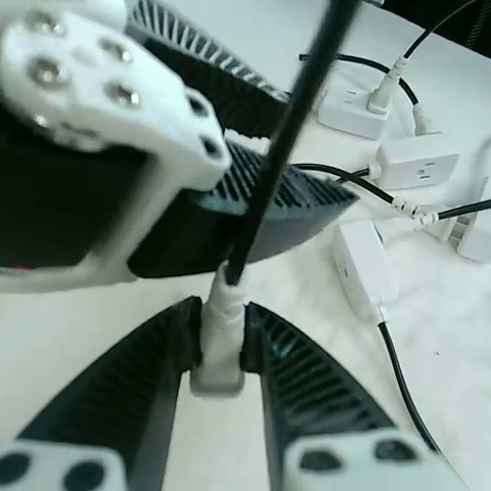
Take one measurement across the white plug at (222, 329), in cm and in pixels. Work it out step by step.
Real size: about 1.1 cm
Opposite edges: (200, 328), (243, 330)
Size in pixels = sqrt((243 - 200)^2 + (330 - 328)^2) = 43 px
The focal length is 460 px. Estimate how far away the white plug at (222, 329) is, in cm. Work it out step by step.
Depth = focal length * real size / size in pixels = 460 * 1.1 / 43 = 11.8 cm
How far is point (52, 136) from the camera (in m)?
0.065
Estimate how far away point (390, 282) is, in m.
0.237
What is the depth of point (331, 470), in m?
0.072
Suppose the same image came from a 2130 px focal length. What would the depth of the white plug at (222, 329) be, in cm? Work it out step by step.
Depth = focal length * real size / size in pixels = 2130 * 1.1 / 43 = 54.5 cm
